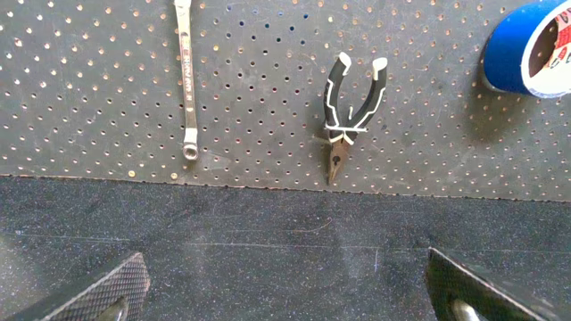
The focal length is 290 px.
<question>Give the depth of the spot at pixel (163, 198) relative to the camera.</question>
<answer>Maybe 34.2 centimeters.</answer>
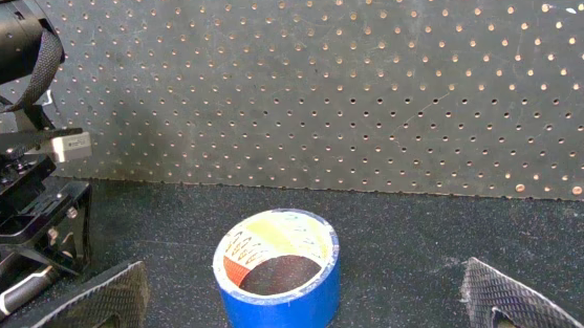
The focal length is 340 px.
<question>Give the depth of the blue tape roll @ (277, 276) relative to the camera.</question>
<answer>Maybe 29.1 centimeters.</answer>
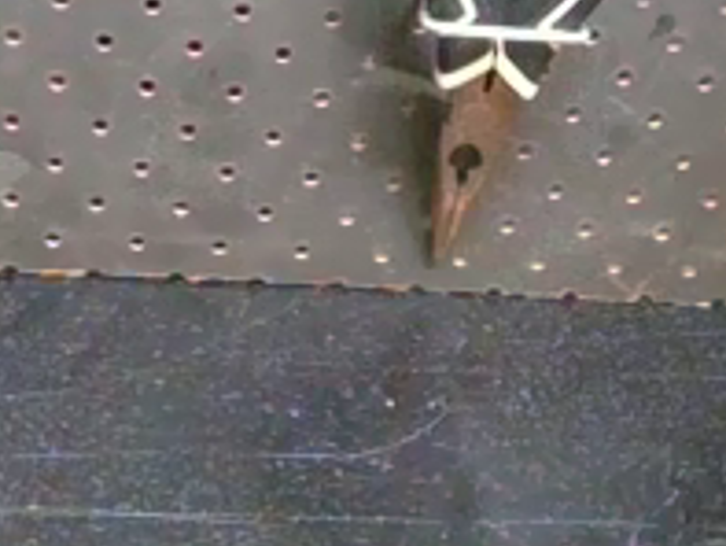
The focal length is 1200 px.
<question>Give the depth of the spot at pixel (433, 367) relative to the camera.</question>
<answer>Maybe 36.3 centimeters.</answer>
